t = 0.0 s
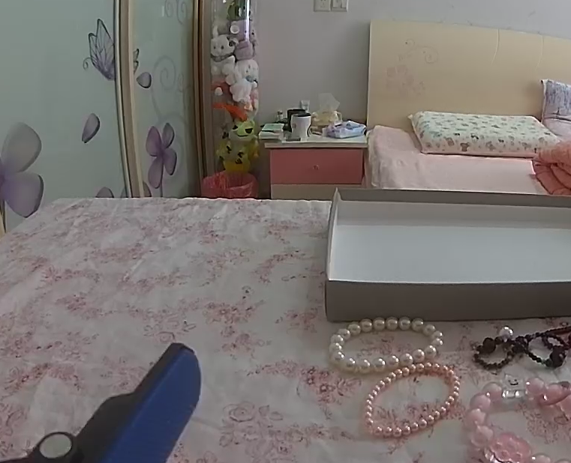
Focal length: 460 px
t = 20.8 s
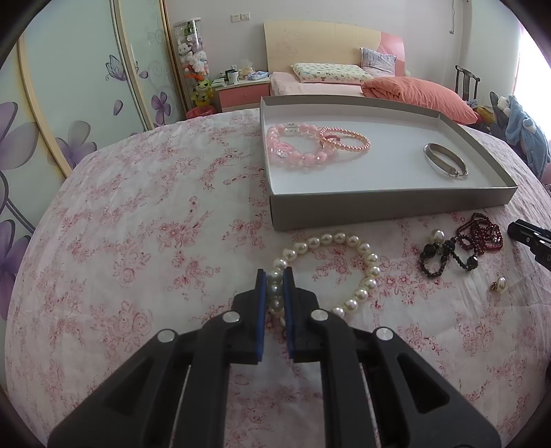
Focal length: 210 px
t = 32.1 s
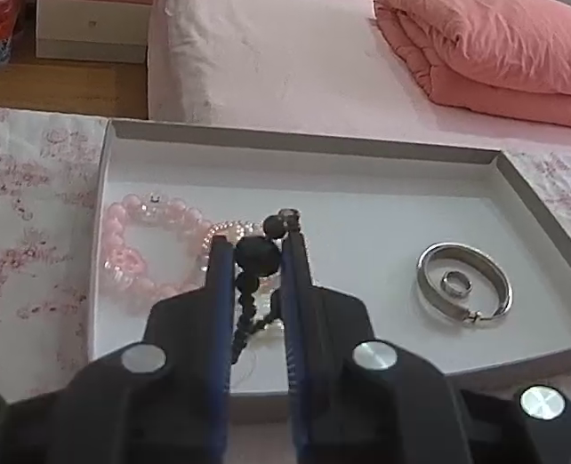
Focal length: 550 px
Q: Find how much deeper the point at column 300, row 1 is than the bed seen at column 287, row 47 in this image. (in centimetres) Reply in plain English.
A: The depth of the point at column 300, row 1 exceeds that of the bed seen at column 287, row 47 by 25.2 cm.
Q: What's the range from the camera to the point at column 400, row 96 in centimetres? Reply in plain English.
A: The distance from the camera to the point at column 400, row 96 is 128.2 cm.
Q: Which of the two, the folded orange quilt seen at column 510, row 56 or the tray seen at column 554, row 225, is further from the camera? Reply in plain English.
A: Between the folded orange quilt seen at column 510, row 56 and the tray seen at column 554, row 225, the greater distance from the camera belongs to the folded orange quilt.
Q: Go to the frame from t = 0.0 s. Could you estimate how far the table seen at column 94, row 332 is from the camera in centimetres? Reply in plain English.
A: Along the camera's viewing axis, the table seen at column 94, row 332 is 34.0 cm out.
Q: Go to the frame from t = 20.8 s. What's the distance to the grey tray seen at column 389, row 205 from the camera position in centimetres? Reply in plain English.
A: The grey tray seen at column 389, row 205 lies at roughly 13.8 cm from the camera.
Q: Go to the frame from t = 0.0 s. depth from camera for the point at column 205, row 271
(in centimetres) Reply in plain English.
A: The camera sees the point at column 205, row 271 at a depth of 42.6 cm.
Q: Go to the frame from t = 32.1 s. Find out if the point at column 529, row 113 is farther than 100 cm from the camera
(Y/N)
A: Y
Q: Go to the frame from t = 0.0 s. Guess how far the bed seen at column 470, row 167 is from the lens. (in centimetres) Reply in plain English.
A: The photo places the bed seen at column 470, row 167 at a depth of 172.5 cm.
